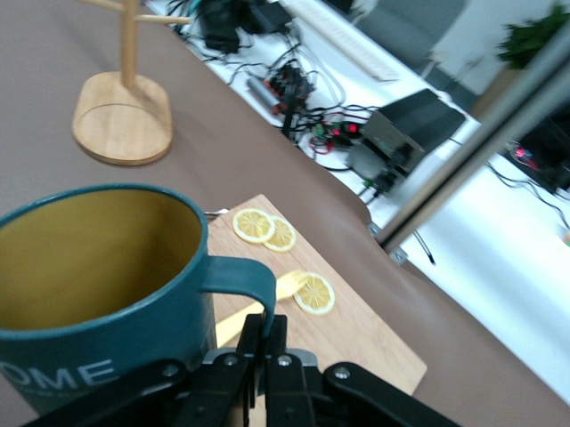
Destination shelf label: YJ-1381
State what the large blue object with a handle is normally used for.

Holding drinks

whether the spot at pixel (538, 90) is farther from the viewer than the cup at pixel (98, 294)
(yes/no)

Yes

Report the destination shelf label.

YJ-1381

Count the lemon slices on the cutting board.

Three

Compare the depth of the spot at pixel (256, 189) and the spot at pixel (194, 54). Which is farther?

The spot at pixel (194, 54)

How far off is the cup at pixel (98, 294) from the spot at pixel (145, 387)?

7.2 centimetres

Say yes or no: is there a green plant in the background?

Yes

